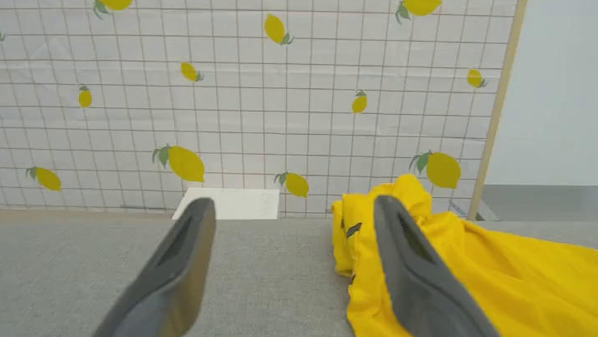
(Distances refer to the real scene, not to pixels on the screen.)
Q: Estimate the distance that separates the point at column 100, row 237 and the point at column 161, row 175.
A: 54.6 centimetres
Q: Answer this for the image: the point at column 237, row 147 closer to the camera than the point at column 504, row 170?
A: yes
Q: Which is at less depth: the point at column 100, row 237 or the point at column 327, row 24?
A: the point at column 100, row 237
